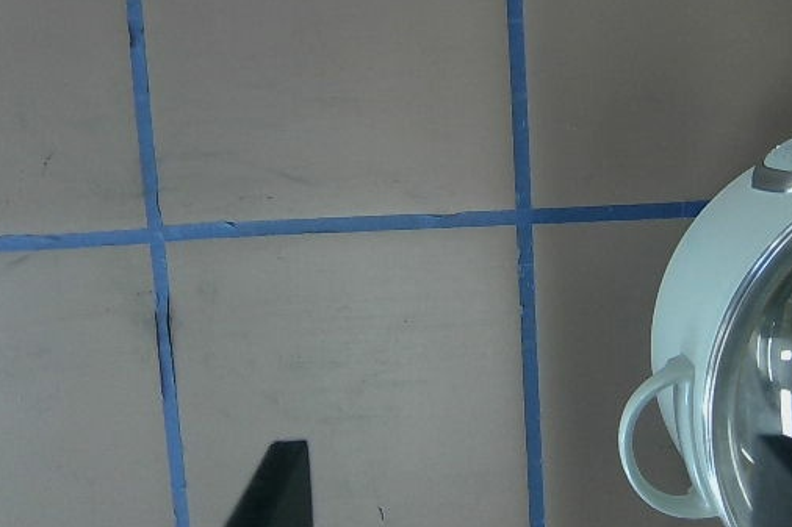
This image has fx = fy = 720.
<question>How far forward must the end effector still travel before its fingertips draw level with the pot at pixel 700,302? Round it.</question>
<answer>7 inches</answer>
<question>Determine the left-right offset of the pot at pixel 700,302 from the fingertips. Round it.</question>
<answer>Right by 4 inches</answer>
